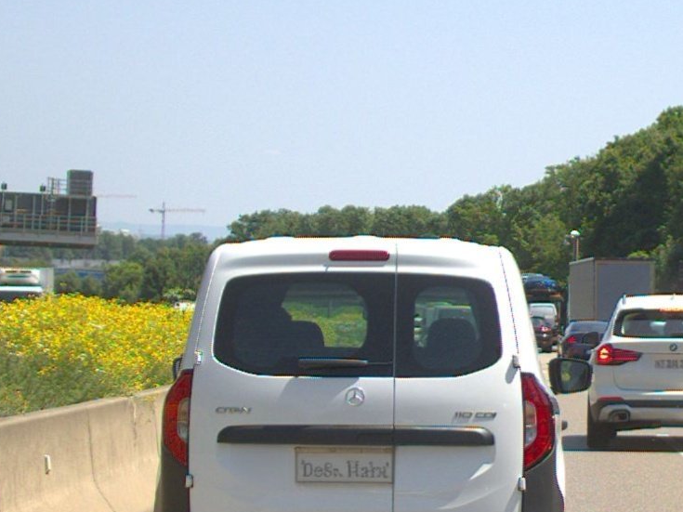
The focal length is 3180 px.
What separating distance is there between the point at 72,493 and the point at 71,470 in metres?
0.16

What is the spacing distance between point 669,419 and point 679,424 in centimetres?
64

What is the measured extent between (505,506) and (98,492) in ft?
22.2

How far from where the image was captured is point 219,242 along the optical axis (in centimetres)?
1286

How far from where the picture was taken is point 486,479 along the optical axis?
12799mm

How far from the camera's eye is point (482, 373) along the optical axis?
12747 millimetres

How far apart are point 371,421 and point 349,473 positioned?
350mm

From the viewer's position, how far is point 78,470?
18467mm

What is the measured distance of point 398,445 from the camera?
12.7 m

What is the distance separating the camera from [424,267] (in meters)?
13.0

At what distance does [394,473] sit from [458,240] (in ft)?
3.37

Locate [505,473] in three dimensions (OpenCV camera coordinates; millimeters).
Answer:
(663, 871, 12833)

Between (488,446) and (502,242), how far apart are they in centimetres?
109

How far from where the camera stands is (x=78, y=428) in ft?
61.6

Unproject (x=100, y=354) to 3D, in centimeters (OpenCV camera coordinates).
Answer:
(-165, 68, 2209)

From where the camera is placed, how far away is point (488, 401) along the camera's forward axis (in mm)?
12802

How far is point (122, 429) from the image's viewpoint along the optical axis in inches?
810

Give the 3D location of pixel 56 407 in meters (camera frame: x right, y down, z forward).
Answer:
(-1.84, 0.98, 20.76)
